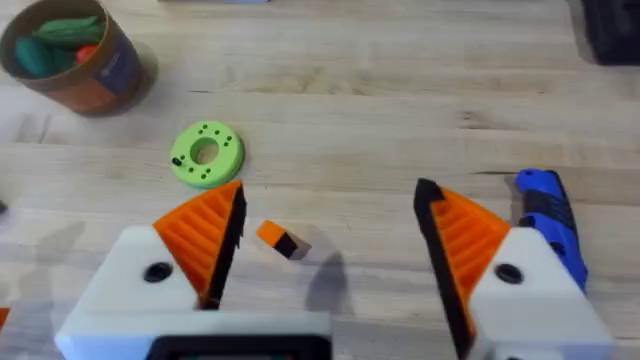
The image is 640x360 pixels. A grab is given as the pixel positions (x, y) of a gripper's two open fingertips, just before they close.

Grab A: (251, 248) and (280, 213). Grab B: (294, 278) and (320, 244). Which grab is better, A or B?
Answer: A

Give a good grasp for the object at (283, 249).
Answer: [[265, 257], [291, 223]]

